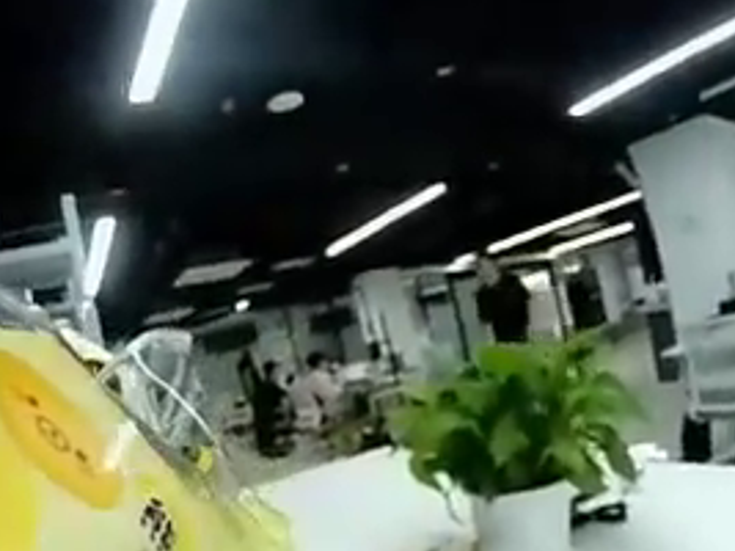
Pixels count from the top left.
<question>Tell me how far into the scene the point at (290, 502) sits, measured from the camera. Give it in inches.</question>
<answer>approximately 56.0 in</answer>
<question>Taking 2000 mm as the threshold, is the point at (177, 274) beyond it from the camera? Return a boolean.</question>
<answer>true</answer>
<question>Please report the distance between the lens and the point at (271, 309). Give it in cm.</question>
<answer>approximately 541.4 cm</answer>
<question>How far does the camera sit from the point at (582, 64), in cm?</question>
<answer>approximately 378.3 cm</answer>
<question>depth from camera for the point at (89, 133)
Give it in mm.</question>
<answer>approximately 3135 mm</answer>
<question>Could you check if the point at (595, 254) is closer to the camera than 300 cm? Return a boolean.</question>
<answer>false</answer>
